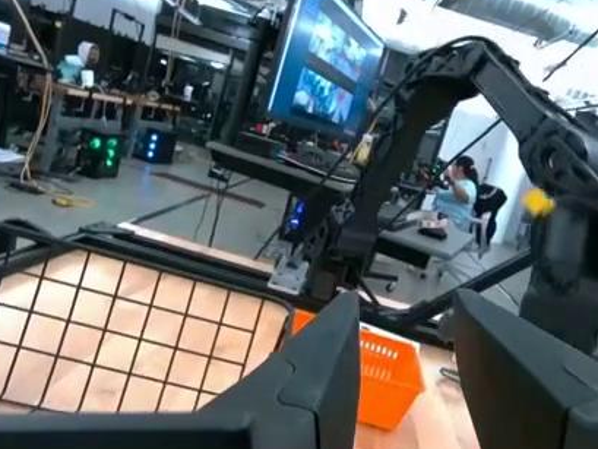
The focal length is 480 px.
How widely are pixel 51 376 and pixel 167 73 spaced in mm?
5089

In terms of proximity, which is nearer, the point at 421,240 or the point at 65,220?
the point at 421,240

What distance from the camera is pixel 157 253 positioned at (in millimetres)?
746

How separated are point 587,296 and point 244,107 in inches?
49.44

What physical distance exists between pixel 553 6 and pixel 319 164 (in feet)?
12.026

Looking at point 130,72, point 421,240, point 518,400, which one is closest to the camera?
point 518,400

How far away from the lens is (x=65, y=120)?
4116 millimetres

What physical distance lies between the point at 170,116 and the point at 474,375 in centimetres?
535.7

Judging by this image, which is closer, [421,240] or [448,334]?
[448,334]

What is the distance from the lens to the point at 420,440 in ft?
1.517

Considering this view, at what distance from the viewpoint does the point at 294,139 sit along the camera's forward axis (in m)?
1.528

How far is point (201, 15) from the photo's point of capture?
16.734 feet

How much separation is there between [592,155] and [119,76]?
5071 mm

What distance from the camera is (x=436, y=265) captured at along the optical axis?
120.9cm

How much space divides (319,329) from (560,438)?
0.041m

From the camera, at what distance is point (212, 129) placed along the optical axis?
521.4cm

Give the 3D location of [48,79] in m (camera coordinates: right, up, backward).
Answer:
(-1.897, 1.111, -3.867)

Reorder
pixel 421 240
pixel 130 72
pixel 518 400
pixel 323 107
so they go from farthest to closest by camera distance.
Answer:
1. pixel 130 72
2. pixel 323 107
3. pixel 421 240
4. pixel 518 400

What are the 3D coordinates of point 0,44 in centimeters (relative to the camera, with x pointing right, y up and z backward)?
(-216.3, 131.8, -373.3)

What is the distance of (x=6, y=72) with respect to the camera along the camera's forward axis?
376.8cm

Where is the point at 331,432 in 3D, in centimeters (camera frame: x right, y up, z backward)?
(0.5, -2.9, -6.7)

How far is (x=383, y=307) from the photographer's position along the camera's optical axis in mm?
781

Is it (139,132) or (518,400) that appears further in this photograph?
(139,132)
